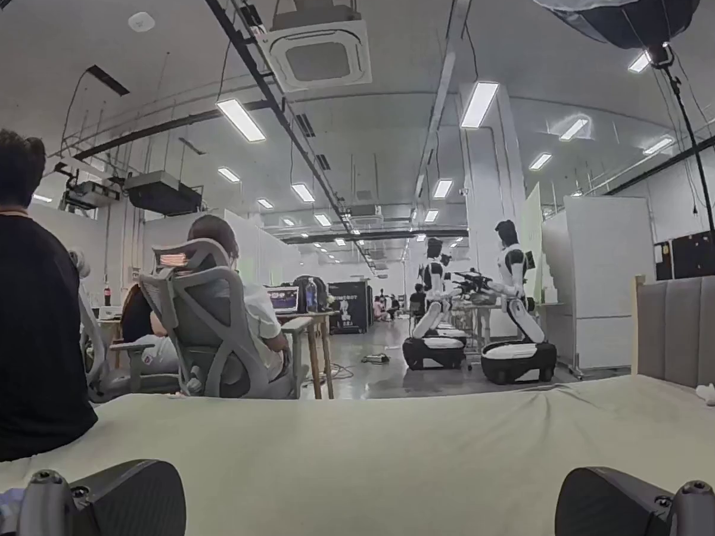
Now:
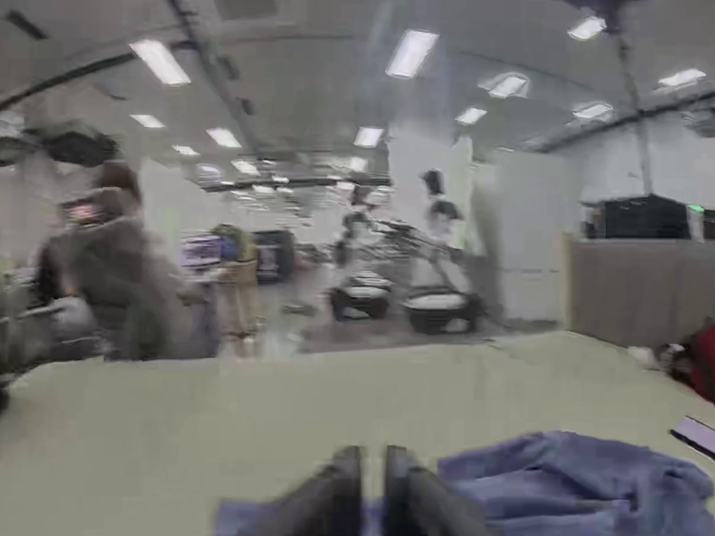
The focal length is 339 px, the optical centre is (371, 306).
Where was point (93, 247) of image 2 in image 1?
[189, 290]
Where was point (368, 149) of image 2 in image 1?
[441, 201]
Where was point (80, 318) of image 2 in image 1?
[165, 355]
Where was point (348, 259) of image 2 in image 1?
[425, 310]
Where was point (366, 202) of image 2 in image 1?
[441, 254]
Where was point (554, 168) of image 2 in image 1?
[623, 210]
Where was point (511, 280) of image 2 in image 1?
[585, 328]
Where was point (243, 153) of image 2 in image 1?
[321, 207]
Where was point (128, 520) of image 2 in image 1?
[214, 521]
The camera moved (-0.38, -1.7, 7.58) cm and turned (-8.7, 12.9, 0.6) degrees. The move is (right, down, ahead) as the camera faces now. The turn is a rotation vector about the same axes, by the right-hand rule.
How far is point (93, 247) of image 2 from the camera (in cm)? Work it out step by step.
In image 1: (189, 290)
Lens distortion: too large to triangulate
Depth: about 80.2 cm
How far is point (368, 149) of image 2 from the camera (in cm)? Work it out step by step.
In image 1: (441, 201)
Lens distortion: too large to triangulate
Depth: about 698.1 cm
